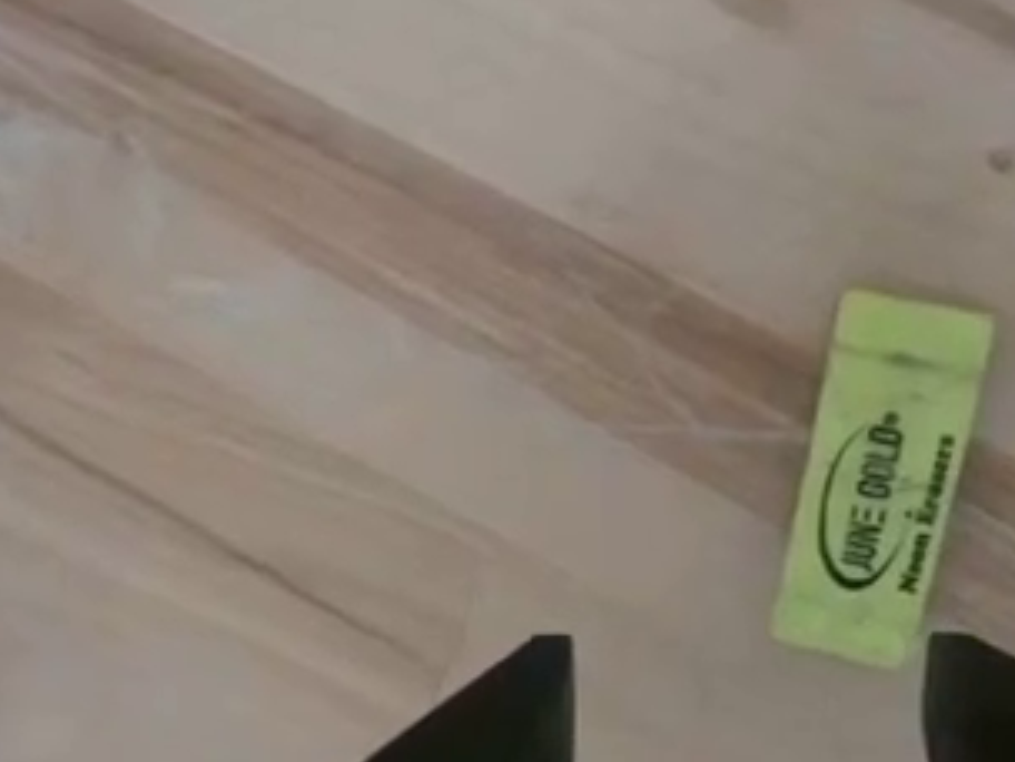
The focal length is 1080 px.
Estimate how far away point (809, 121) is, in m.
0.136
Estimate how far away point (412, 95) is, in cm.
14.8
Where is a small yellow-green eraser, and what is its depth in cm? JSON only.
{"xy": [909, 349], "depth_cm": 13.8}
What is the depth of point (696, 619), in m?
0.161
